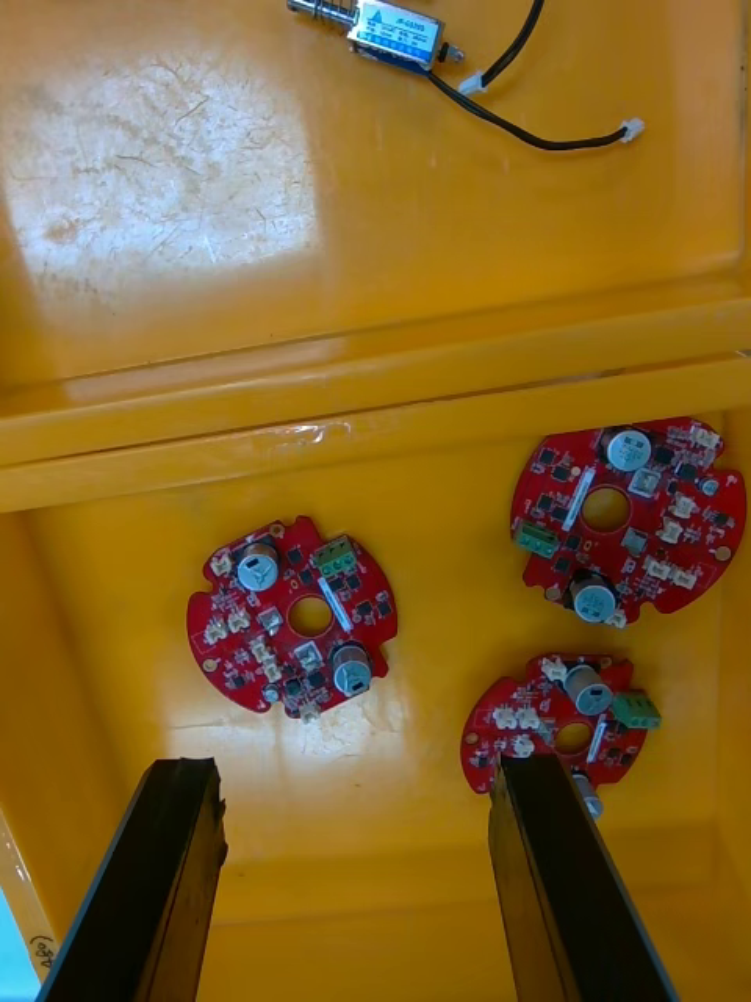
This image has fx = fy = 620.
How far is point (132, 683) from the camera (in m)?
0.29
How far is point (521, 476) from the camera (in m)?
0.26
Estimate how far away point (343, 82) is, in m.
0.21
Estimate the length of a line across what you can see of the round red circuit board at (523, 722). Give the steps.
Actual size ≈ 7.2 cm
Endpoints: (465, 726), (615, 718)
Size in the image = √((615 - 465)² + (726 - 718)²) = 150 px
